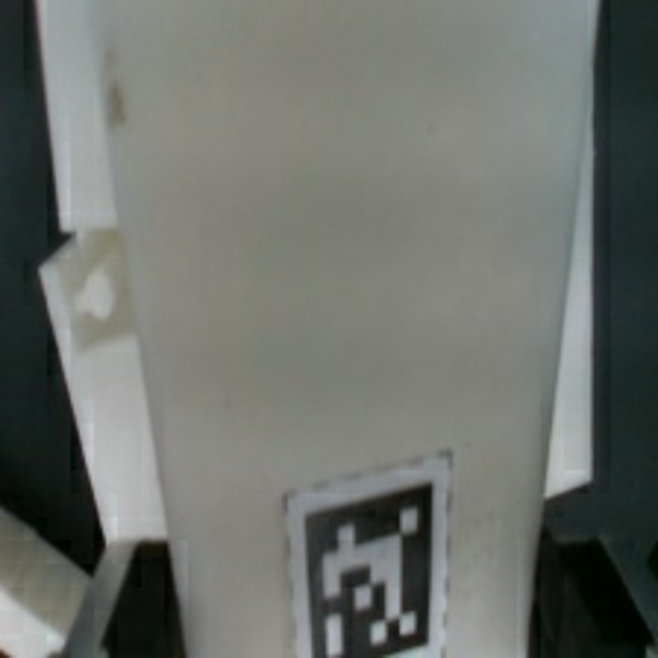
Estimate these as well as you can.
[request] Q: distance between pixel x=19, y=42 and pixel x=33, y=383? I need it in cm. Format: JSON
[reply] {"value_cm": 9.8}
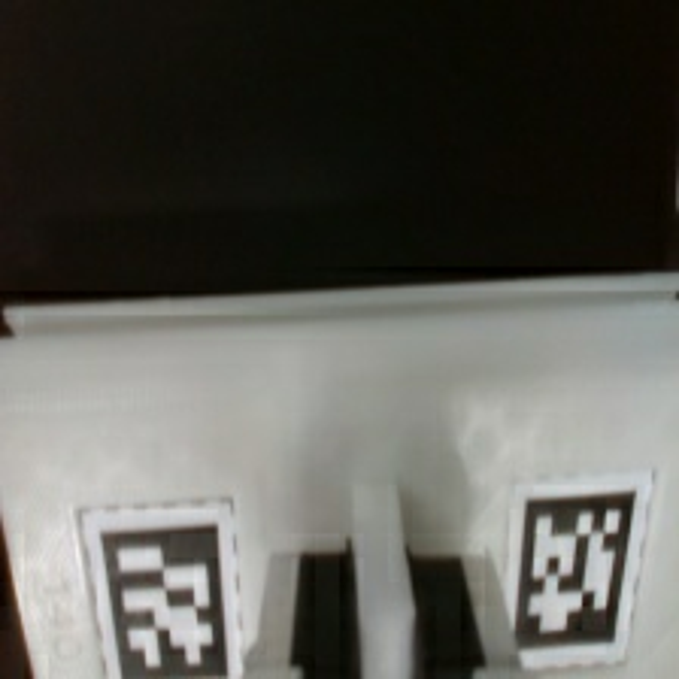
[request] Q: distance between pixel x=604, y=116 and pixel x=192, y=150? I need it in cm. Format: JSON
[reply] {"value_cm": 8.1}
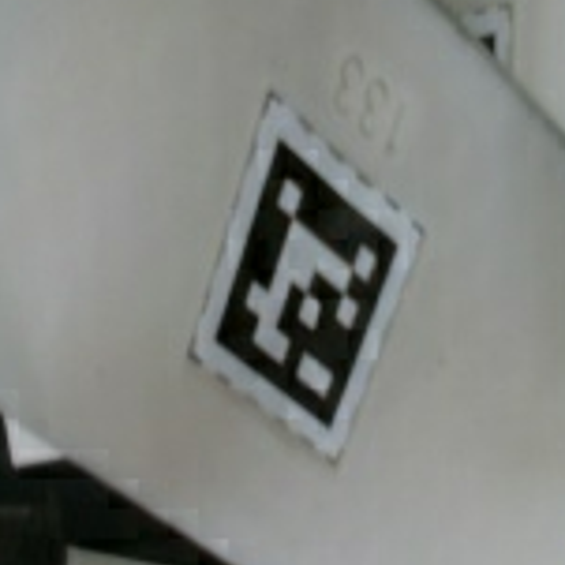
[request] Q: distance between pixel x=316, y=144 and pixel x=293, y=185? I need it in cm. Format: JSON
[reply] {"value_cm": 0.5}
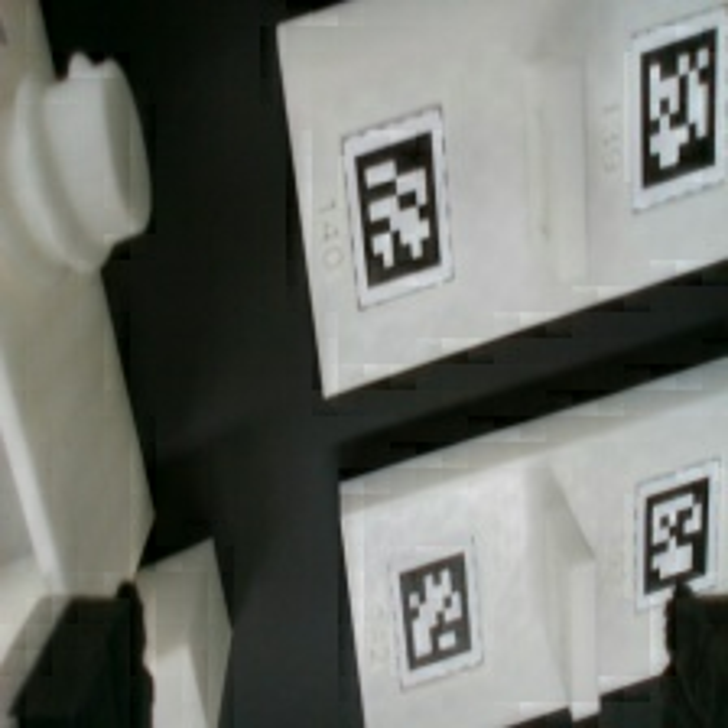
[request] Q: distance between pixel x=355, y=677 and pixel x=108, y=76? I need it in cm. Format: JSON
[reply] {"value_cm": 12.5}
